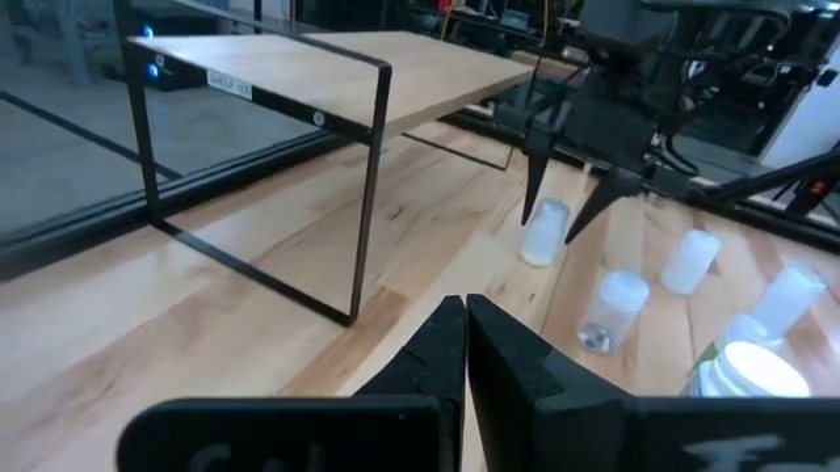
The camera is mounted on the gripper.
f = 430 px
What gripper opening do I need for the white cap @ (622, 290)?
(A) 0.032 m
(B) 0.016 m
(A)

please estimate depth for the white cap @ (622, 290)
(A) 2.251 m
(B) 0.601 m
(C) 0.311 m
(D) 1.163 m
(C)

